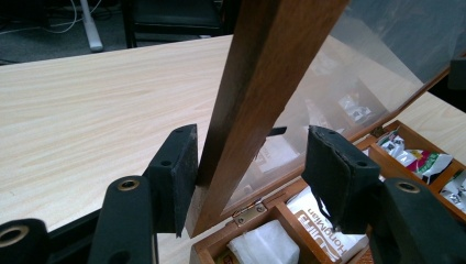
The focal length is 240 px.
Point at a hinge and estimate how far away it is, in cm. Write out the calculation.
Pixel: (246, 213)
Edge pixels: (234, 221), (262, 205)
Size in the image = sqrt((262 - 234)**2 + (221 - 205)**2) = 32 px
Actual size ~ 2.3 cm
Depth = focal length * actual size / size in the image = 240 * 2.3 / 32 = 17.2 cm
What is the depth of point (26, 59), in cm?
127.9
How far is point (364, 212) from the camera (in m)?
0.07
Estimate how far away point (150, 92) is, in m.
0.31
